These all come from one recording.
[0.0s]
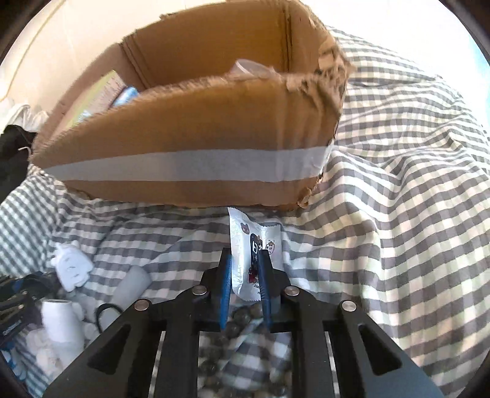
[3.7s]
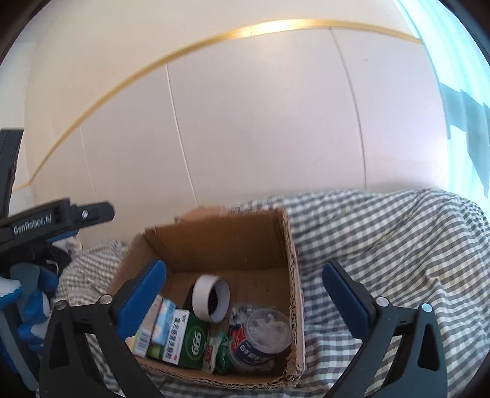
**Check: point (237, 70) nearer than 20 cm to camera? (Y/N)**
N

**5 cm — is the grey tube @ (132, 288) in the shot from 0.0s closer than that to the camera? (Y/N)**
N

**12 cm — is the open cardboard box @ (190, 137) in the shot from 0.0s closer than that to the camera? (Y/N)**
Y

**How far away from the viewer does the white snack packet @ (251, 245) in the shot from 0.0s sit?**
Depth: 12.5 cm.

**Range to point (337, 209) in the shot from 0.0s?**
Roughly 13.5 cm.

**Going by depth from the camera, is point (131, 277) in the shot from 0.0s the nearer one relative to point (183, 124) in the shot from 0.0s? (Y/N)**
N

